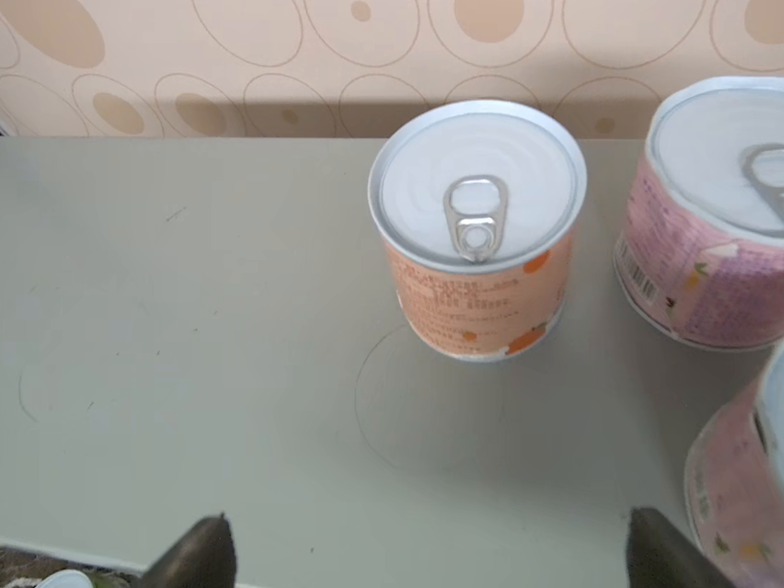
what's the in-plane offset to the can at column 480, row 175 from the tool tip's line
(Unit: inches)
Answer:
0.8 right and 1.4 up
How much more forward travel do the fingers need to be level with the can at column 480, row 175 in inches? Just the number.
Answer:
4.0
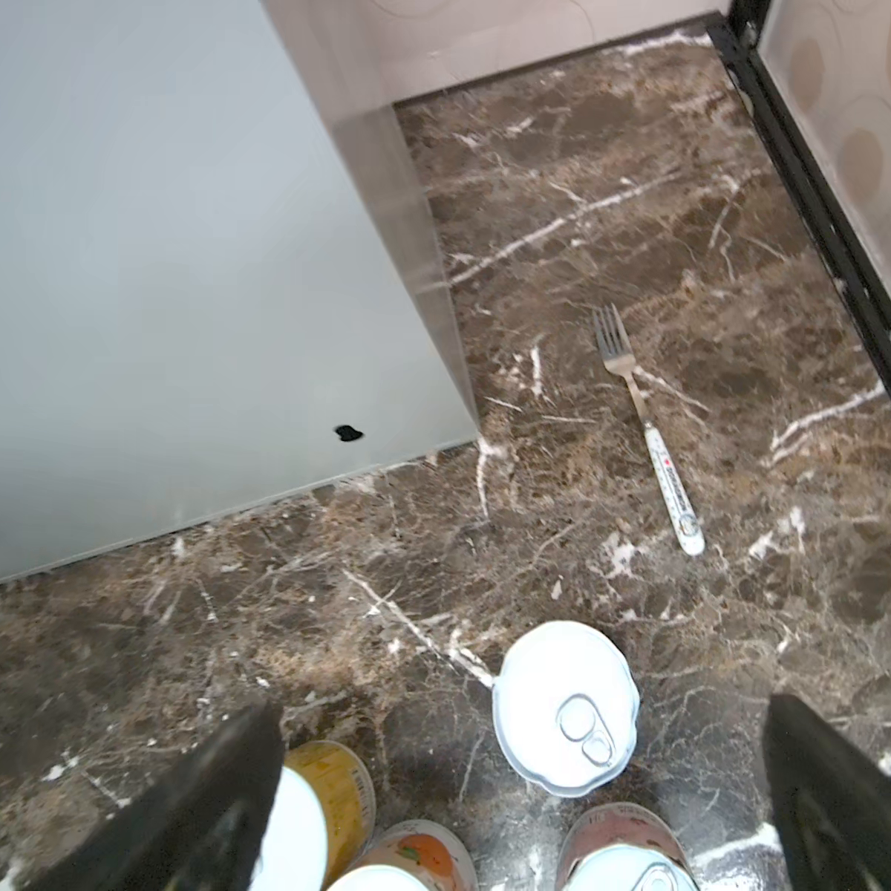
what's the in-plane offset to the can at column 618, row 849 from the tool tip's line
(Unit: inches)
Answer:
1.8 right and 6.9 down
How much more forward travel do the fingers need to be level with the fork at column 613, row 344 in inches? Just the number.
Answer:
12.0
